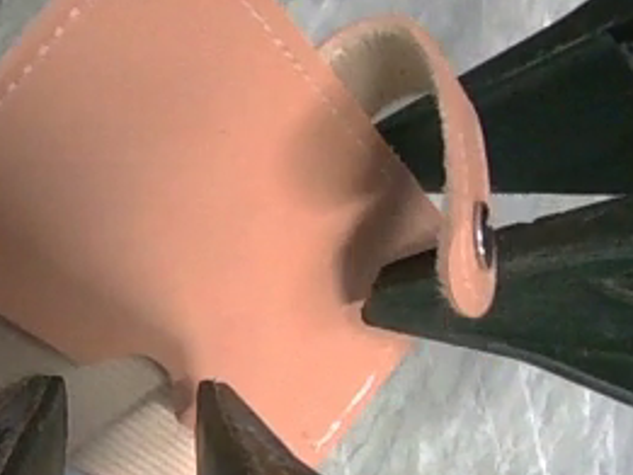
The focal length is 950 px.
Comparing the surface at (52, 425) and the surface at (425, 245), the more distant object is the surface at (425, 245).
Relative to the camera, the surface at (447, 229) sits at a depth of 135 millimeters.
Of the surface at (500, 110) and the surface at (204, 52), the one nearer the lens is the surface at (204, 52).
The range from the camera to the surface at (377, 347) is 178 millimeters.
